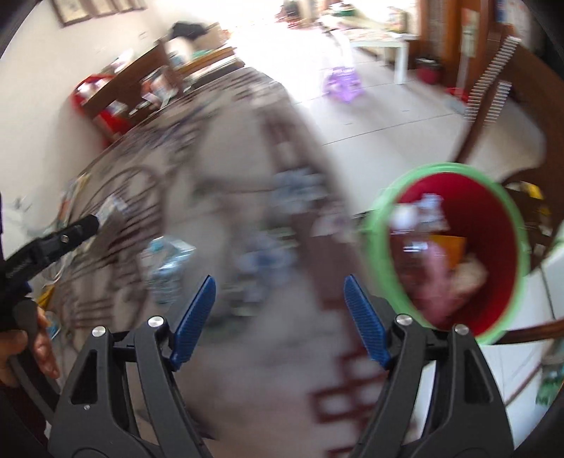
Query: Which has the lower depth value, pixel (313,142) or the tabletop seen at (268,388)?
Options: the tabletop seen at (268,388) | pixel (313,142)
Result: the tabletop seen at (268,388)
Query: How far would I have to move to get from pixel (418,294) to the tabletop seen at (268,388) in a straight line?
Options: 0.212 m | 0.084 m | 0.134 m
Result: 0.212 m
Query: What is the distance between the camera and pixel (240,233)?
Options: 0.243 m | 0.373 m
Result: 0.243 m
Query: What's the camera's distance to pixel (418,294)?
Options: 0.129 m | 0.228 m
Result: 0.228 m
